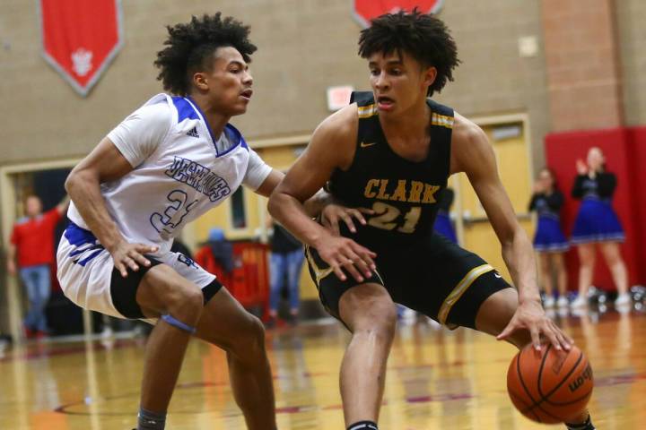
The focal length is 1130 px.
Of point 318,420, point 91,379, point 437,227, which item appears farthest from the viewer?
point 437,227

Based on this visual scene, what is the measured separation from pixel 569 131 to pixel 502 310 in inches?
416

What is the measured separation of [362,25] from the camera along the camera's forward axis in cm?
1524

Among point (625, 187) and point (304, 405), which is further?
point (625, 187)

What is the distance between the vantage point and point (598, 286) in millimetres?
14383

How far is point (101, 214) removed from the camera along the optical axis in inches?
180

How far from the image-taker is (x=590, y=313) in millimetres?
12523

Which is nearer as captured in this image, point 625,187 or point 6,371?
point 6,371

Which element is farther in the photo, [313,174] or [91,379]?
[91,379]

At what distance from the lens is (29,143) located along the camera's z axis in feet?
54.6

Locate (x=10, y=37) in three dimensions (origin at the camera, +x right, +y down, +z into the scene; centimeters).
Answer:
(-457, -260, 1658)

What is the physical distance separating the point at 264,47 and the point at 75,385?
801 centimetres

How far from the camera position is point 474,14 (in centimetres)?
1485

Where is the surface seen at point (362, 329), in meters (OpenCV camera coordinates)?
(0.14, 0.42, 4.14)

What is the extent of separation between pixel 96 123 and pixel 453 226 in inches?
212

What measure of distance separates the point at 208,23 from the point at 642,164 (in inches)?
410

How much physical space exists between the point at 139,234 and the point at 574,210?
34.3ft

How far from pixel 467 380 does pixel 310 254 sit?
9.98 ft

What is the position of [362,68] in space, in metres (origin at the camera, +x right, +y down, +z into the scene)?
(0.53, -1.99, 15.37)

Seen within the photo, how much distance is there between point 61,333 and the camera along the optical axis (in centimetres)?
1627

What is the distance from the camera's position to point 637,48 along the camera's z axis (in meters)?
14.4

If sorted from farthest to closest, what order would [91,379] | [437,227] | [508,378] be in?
[437,227] > [91,379] > [508,378]

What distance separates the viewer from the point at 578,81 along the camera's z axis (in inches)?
571
